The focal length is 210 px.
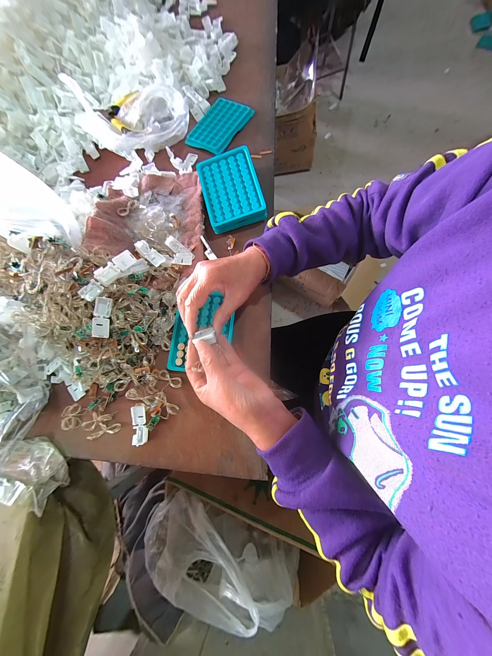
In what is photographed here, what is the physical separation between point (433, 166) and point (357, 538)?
0.392 metres

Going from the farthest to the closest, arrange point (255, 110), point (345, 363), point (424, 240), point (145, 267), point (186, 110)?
point (255, 110) > point (186, 110) > point (145, 267) > point (345, 363) > point (424, 240)

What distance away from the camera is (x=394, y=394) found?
0.649 ft

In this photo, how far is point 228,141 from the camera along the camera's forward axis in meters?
0.433

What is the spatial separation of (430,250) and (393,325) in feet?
0.252

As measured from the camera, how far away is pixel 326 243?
29.1cm

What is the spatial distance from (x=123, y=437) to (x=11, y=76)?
820mm

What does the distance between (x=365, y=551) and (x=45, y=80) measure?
40.30 inches

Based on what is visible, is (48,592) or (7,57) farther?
(7,57)

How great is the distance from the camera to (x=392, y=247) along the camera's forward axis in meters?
0.277

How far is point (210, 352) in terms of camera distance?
0.246 meters

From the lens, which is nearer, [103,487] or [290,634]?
[103,487]

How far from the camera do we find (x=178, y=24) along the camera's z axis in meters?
0.508

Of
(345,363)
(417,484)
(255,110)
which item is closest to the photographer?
(417,484)

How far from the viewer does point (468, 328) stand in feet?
0.511

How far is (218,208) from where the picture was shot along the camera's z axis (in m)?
0.370

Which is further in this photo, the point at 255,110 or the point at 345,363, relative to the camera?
the point at 255,110

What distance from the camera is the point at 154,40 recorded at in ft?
1.493

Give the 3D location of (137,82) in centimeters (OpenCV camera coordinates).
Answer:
(-23.4, -52.8, 46.3)

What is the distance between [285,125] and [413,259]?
1.159m

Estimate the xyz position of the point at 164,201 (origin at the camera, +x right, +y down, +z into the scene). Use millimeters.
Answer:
(-156, -241, 408)

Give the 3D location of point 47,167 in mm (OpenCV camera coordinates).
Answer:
(-443, -356, 476)

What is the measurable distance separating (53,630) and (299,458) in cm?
51.2
